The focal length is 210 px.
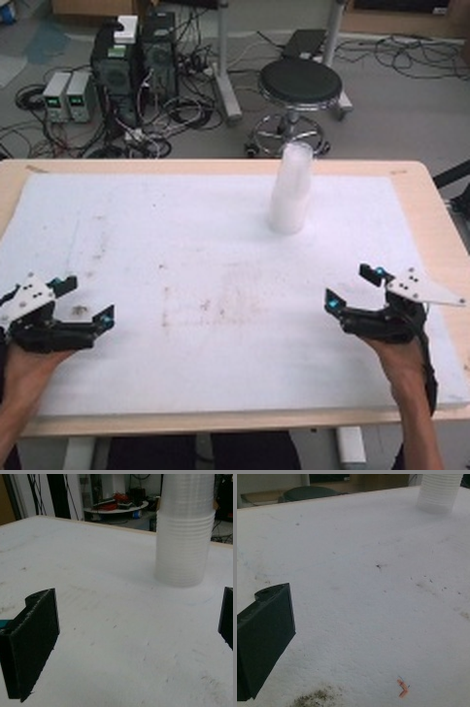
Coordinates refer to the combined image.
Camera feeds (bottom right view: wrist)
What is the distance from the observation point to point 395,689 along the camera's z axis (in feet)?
0.419

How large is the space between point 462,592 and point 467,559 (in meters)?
0.078

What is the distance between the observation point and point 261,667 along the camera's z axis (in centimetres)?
7.0

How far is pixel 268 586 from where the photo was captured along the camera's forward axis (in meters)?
0.204

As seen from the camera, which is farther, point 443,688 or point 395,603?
point 395,603

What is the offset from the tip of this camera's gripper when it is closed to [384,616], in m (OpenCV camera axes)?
(0.009, 0.014, 0.064)

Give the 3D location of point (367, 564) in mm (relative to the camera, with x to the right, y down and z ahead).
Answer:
(16, -29, 238)

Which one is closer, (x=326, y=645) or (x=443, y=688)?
(x=443, y=688)

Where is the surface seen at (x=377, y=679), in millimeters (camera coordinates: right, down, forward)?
(15, 56, 132)

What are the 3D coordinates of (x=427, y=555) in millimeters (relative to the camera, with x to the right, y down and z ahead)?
(95, -45, 263)

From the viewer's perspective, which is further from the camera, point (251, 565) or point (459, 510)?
point (459, 510)

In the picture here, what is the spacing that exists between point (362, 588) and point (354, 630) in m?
0.053

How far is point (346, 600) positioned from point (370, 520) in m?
0.204

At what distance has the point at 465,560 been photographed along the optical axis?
0.256 meters

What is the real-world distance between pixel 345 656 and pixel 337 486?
2.487 m

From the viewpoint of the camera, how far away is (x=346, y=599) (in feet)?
0.627

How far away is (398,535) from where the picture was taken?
0.305 metres

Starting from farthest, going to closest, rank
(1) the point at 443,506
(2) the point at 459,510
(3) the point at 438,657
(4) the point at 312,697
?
(2) the point at 459,510
(1) the point at 443,506
(3) the point at 438,657
(4) the point at 312,697

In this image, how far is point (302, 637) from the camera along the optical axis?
157 mm

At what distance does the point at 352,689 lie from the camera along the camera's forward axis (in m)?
0.128

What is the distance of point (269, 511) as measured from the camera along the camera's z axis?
35.5cm

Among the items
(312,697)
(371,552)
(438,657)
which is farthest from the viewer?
(371,552)

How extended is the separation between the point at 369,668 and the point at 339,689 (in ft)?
0.078

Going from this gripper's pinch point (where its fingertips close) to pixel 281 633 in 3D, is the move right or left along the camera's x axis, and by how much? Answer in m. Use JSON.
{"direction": "left", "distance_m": 0.045}

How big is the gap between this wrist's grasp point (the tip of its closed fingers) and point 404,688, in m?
0.057

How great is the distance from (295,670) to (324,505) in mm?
331

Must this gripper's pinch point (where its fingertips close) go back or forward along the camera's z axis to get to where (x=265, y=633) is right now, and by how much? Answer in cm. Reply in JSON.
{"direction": "back", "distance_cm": 3.9}
